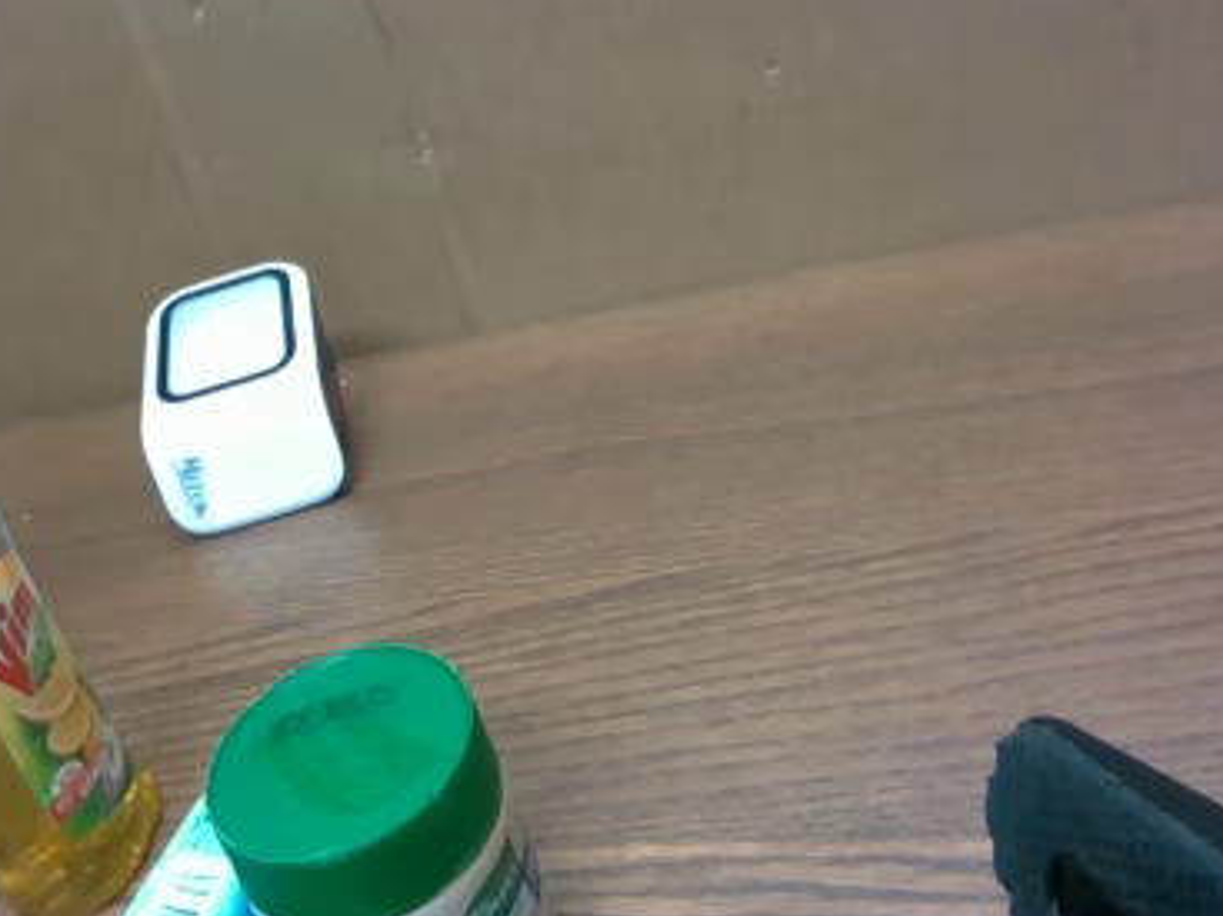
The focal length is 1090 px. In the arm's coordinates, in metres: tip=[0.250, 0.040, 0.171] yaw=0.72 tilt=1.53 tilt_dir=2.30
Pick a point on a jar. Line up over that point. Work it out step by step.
Jar: at (358, 794)
Where the gripper would land: below the picture
Offset right in the picture ≈ -0.058 m
Offset up in the picture ≈ 0.101 m
Picture right, in the arm's axes = (cos(yaw), sin(yaw)) = (cos(0.72), sin(0.72)) = (0.752, 0.659)
Picture up, in the arm's axes = (-sin(yaw), cos(yaw)) = (-0.659, 0.752)
Move = offset right × picture right + offset up × picture up = -0.058 × (0.752, 0.659) + 0.101 × (-0.659, 0.752) = (-0.110, 0.038) m
Goal = tip + move = (0.250, 0.040) + (-0.110, 0.038) = (0.140, 0.078) m
Distance to move = √((-0.110)² + 0.038²) = 0.116 m
Lined up before moving (within 0.02 m)? 0.116 ≥ 0.02, so no
